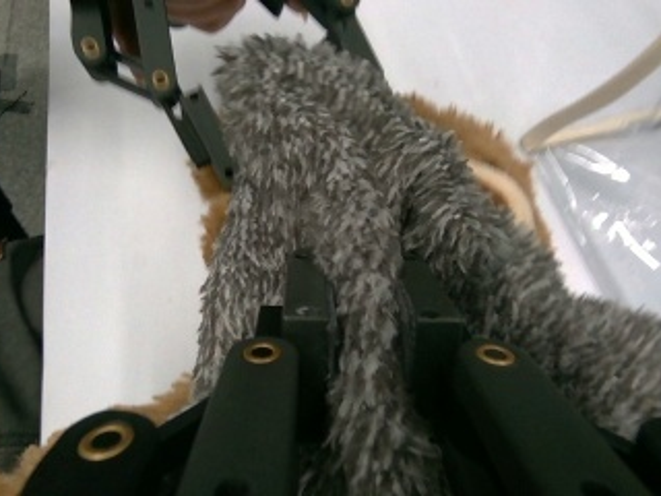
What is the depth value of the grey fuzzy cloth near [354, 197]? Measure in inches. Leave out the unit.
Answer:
3.7
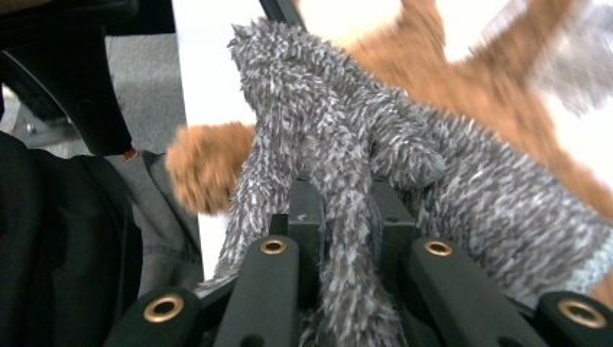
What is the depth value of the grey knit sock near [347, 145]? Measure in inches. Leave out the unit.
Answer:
3.7
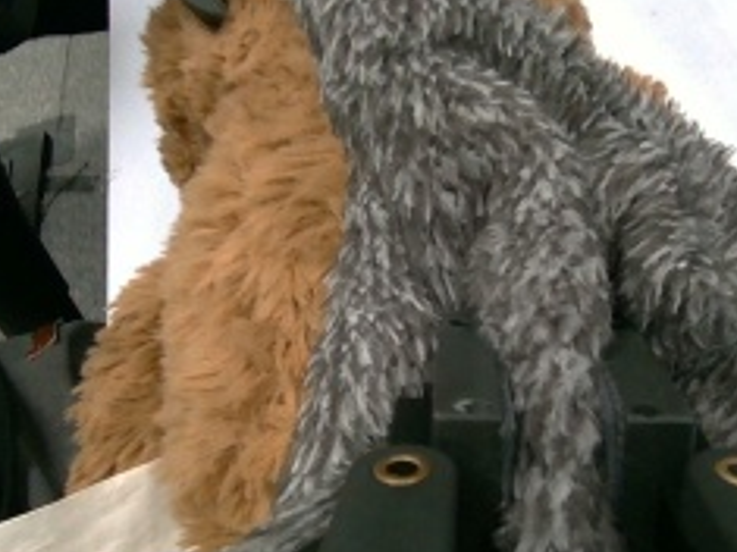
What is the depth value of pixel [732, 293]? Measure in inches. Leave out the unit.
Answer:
3.8
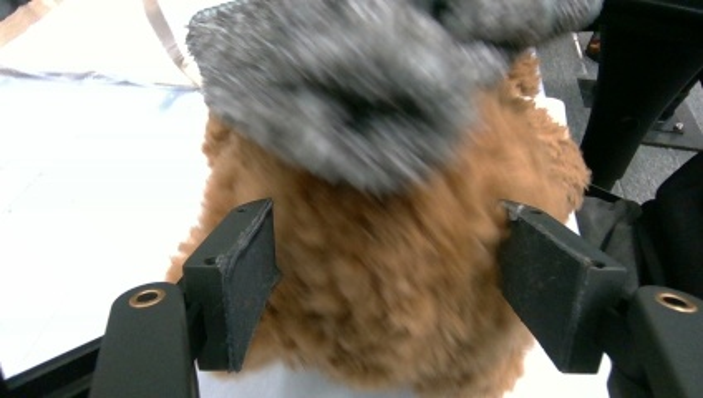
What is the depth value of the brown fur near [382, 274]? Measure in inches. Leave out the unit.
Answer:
3.7
